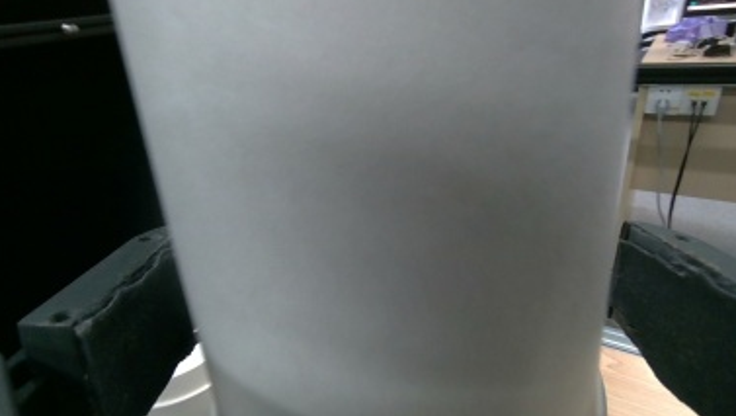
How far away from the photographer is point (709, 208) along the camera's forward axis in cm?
184.9

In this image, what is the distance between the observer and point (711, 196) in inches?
50.57

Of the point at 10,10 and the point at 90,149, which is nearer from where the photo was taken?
the point at 10,10

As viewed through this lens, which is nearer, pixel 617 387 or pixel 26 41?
pixel 617 387

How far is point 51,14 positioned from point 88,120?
21.0 centimetres

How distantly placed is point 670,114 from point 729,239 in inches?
29.66

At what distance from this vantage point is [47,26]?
0.83 m

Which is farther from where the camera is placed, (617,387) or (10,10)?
(10,10)

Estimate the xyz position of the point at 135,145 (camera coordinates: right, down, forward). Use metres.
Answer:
(-0.563, -0.151, 1.025)

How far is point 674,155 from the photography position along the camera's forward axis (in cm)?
128.7

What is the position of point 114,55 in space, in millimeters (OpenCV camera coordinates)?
(-567, -340, 945)

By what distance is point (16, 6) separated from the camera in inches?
31.38

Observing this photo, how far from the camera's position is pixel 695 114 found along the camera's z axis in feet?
3.98

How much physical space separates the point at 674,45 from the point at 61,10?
1.66 meters

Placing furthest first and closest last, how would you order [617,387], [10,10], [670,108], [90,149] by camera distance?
1. [670,108]
2. [90,149]
3. [10,10]
4. [617,387]

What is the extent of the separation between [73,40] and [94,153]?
0.24 metres

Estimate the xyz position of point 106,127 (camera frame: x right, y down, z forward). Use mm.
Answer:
(-594, -182, 961)

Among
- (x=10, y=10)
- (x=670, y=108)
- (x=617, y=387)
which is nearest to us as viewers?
(x=617, y=387)

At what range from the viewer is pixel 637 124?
1318 mm

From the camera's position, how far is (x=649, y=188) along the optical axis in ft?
4.52

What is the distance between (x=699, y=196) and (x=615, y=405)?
1.23 m

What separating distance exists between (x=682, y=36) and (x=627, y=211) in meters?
0.60

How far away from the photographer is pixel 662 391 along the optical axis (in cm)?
40.0
